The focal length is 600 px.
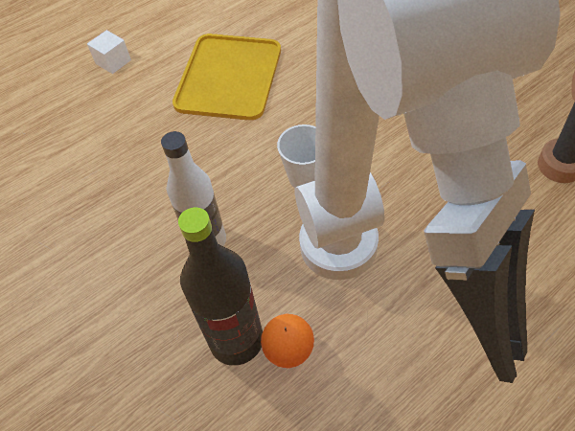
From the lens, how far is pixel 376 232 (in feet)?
2.923

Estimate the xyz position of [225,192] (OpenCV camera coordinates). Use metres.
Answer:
(-0.100, -0.038, 0.995)

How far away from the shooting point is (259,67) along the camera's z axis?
3.779ft

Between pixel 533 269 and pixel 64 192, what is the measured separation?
75.2 cm

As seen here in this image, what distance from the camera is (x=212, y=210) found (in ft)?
2.805

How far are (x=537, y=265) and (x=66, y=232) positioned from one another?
72.5 cm

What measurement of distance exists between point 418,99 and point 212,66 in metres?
0.882

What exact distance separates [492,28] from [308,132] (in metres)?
0.650

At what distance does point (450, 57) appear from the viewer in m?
0.318

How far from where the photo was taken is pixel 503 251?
0.383 m

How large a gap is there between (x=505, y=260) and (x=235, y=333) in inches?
17.06

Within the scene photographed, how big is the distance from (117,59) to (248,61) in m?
0.245

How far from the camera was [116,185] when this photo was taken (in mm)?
1018

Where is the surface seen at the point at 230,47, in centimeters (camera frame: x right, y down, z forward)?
(-11.1, -32.8, 118.9)

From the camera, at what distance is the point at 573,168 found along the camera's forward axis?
3.054 feet

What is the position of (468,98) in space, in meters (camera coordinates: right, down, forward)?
(0.103, -0.067, 0.338)

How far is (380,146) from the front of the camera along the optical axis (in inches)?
40.47

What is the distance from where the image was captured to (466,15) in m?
0.311
